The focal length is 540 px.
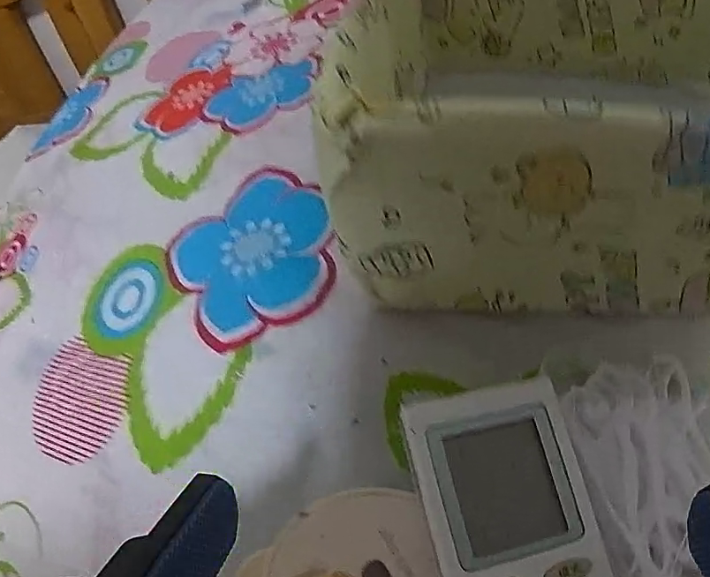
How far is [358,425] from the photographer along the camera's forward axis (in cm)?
18.7

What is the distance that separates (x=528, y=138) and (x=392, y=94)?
3.22 inches

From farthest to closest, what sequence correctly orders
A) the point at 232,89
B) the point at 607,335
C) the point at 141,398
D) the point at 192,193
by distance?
the point at 232,89 > the point at 192,193 > the point at 141,398 > the point at 607,335

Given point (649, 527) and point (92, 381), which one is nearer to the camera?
point (649, 527)

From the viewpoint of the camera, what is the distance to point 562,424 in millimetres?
140

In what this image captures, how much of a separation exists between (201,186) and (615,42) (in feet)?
0.728

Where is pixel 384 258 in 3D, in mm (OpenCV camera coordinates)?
(9, -9, 173)

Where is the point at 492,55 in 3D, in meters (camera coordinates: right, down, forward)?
(0.065, -0.120, 0.252)

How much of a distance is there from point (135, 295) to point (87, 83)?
0.239 m

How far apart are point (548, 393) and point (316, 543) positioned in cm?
8.4

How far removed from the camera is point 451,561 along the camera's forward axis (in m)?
0.123

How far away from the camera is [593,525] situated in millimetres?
124

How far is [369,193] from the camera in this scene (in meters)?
0.145

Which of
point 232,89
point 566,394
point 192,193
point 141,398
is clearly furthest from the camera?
point 232,89

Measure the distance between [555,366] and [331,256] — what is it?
0.335 feet

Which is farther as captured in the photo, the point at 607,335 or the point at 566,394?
the point at 607,335

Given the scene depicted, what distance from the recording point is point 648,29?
0.716ft

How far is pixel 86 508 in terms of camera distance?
18.8cm

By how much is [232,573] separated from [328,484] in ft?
0.156

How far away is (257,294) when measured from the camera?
0.225 m

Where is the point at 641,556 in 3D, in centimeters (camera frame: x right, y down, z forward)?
(7.7, 7.5, 12.2)

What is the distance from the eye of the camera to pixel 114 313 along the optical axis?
23.7 cm

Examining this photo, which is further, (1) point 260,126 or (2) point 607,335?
(1) point 260,126
